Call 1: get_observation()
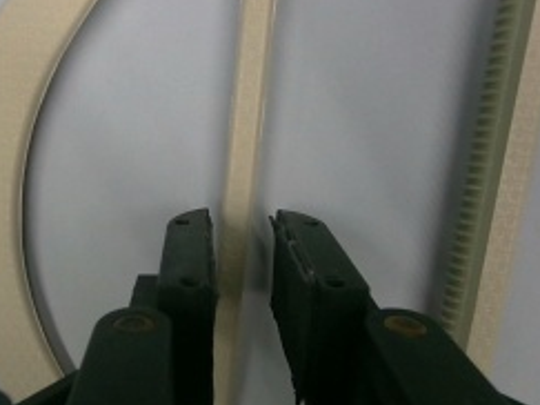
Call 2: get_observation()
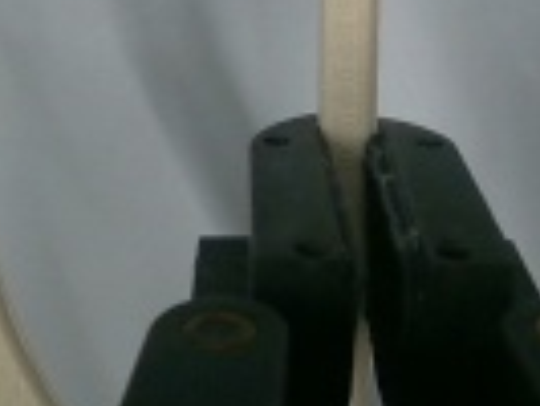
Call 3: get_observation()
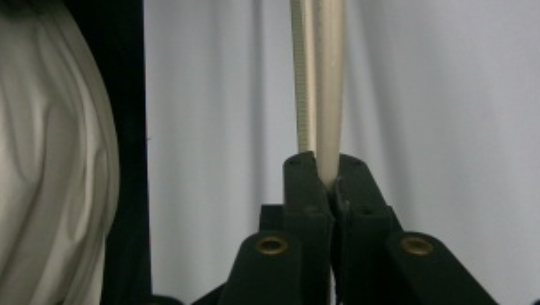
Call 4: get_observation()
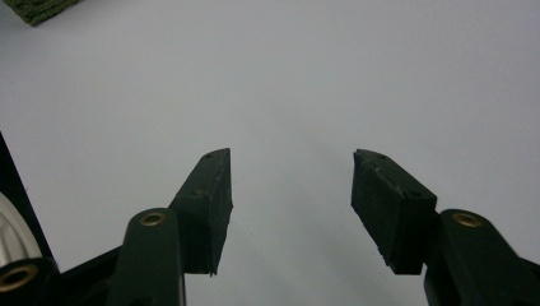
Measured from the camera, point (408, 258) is 7 cm away.
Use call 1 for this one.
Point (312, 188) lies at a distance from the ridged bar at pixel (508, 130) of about 4 cm.
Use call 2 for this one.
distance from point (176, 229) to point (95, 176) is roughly 2 cm
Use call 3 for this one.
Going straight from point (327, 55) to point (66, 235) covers 23 cm.
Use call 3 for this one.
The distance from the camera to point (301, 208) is 8 cm.
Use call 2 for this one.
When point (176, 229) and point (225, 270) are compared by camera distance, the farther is point (176, 229).
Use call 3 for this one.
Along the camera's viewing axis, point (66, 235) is 26 cm out.
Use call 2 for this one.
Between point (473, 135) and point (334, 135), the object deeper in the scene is point (473, 135).
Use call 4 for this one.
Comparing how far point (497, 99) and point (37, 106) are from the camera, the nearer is point (497, 99).
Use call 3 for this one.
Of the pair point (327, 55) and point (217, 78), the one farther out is point (217, 78).
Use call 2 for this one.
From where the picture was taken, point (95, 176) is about 19 cm away.
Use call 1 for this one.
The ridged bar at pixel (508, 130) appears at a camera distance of 11 cm.
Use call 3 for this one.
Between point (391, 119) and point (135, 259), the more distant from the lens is point (135, 259).
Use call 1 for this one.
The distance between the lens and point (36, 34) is 10 cm.
